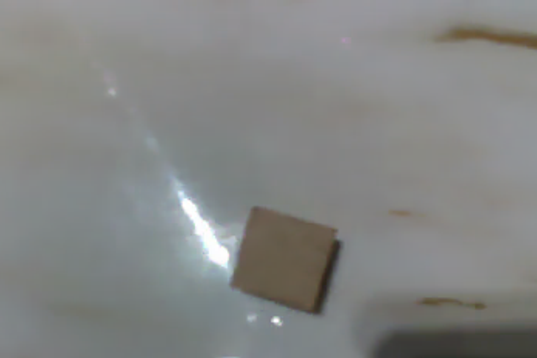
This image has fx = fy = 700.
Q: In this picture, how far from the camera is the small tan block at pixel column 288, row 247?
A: 231 mm.
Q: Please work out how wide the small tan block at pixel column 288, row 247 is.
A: 30 mm.
